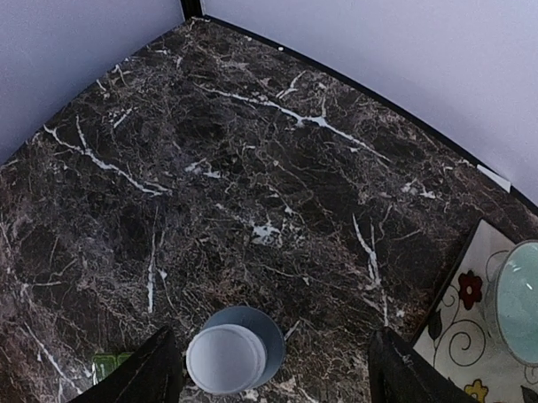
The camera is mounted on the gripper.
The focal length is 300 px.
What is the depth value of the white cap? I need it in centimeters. 10.5
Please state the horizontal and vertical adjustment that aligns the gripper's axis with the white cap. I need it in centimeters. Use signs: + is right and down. (-2.0, 1.7)
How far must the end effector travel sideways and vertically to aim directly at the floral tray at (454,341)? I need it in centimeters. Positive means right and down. (17.4, 14.6)
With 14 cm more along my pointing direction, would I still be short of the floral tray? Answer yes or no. No
